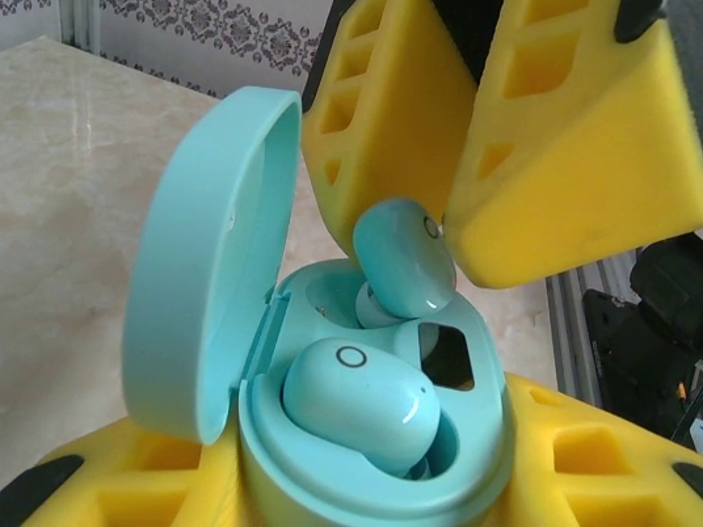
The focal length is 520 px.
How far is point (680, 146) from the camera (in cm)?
7.0
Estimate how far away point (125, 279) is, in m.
0.399
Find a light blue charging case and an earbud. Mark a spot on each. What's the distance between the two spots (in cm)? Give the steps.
Light blue charging case: pixel (203, 359), depth ≈ 5.6 cm
Earbud: pixel (352, 395), depth ≈ 6.3 cm
Gap across the image ≈ 1.7 cm
Depth gap = 6.3 - 5.6 = 0.7 cm
Total distance = sqrt(gap across the image^2 + depth gap^2) = sqrt(1.7^2 + 0.7^2) = 1.8 cm
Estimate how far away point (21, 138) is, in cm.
50.6
